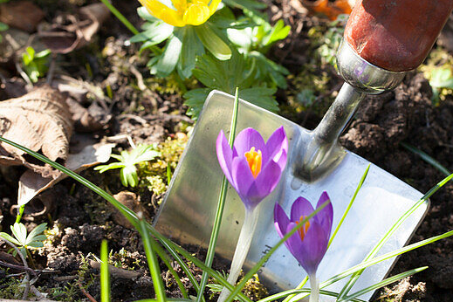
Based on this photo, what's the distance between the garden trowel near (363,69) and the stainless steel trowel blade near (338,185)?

About 7.1 cm

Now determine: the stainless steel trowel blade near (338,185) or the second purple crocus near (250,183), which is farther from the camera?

The stainless steel trowel blade

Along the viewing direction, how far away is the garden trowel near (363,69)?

About 43.1 cm

